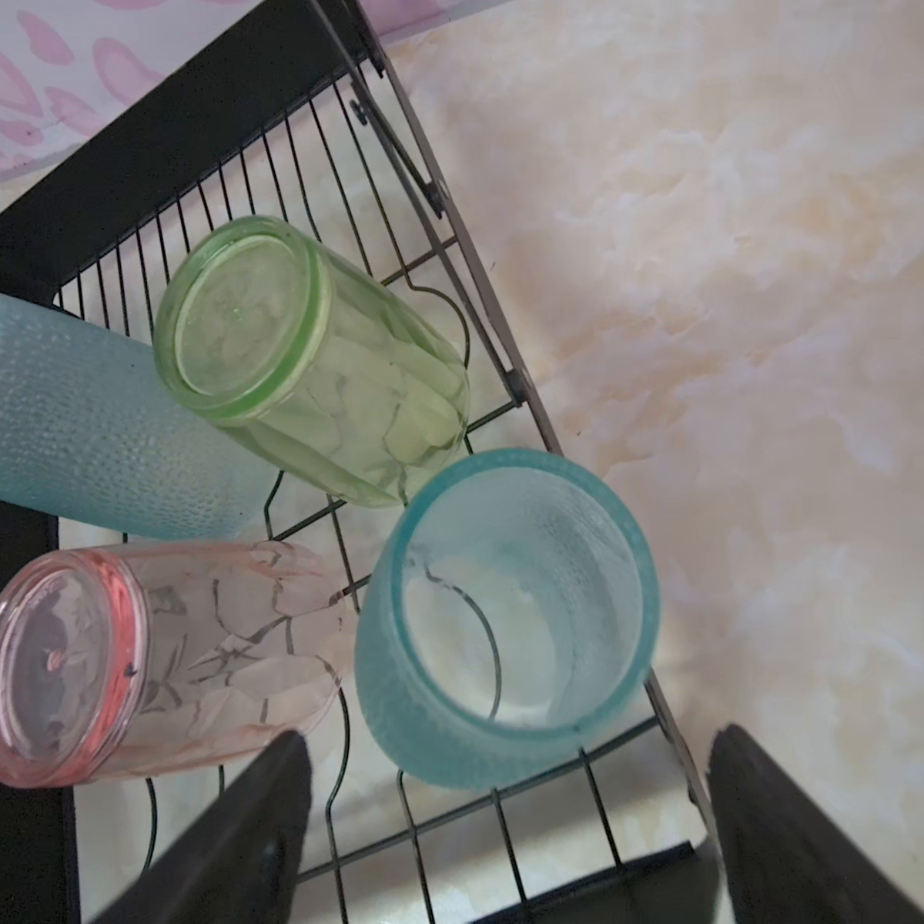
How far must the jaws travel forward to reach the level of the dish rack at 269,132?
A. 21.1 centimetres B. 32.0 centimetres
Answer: B
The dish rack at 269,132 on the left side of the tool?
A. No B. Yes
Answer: B
